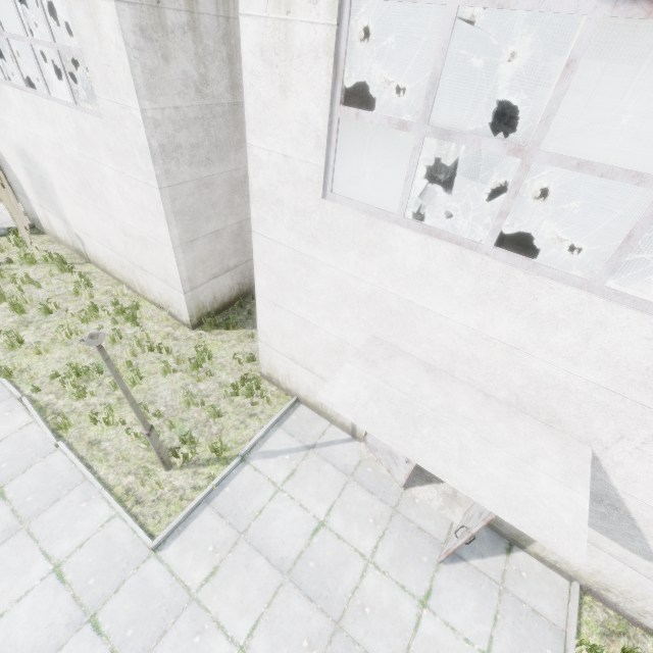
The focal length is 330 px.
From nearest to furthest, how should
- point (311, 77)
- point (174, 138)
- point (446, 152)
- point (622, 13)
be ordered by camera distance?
point (622, 13) → point (311, 77) → point (174, 138) → point (446, 152)

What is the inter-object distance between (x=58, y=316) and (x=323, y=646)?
1002cm

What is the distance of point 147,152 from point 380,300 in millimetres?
5362

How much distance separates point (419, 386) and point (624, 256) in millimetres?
2611

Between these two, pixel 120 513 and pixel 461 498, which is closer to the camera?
pixel 120 513

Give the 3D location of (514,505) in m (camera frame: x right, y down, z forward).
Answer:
(2.02, 1.92, 3.50)

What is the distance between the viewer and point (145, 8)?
206 inches

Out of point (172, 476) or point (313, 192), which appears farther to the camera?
point (172, 476)

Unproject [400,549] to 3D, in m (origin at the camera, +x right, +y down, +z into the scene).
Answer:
(1.30, 3.92, 5.75)

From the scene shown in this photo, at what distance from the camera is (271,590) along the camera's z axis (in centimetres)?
516

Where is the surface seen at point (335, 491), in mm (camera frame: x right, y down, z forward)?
(169, 3217, 6375)

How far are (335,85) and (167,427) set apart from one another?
6.84 metres

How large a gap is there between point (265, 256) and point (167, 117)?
133 inches

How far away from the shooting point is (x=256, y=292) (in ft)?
21.5

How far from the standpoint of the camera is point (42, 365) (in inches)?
311

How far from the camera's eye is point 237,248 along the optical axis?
9.31 metres

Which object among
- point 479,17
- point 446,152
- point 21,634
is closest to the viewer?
point 21,634

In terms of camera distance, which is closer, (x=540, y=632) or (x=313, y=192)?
(x=313, y=192)

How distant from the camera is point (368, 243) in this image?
4484 millimetres

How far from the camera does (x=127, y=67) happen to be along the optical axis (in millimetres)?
5434

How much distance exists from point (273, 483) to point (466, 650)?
389cm

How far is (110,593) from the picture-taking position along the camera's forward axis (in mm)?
4949

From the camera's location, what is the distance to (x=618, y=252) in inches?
120
